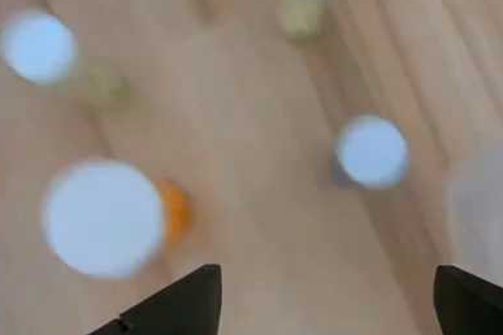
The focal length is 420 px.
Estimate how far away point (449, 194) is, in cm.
22.6
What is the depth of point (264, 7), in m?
0.225
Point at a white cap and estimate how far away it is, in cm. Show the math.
Position in the image: (104, 223)
Opposite edges: (42, 218), (164, 218)
Apparent span = 164 - 42 = 122 px
True span: about 4.6 cm
Depth = focal length * true span / apparent span = 420 * 4.6 / 122 = 15.8 cm
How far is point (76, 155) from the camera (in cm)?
22.3
